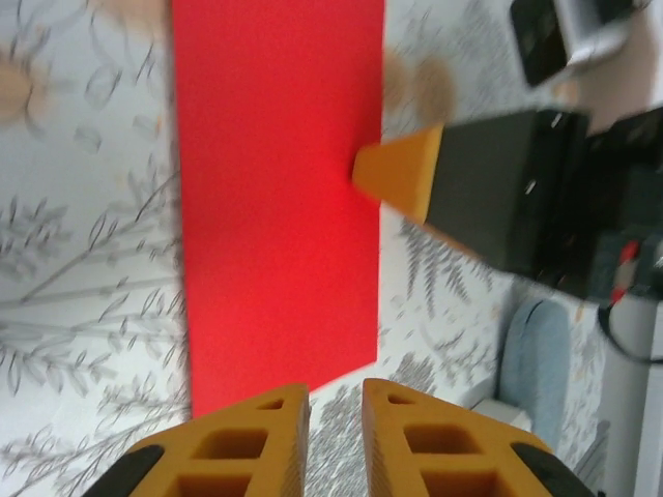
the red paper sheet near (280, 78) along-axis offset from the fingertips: 0.087 m
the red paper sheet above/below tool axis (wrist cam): 0.065 m up
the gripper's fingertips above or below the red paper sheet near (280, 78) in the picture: below
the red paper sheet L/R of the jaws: left
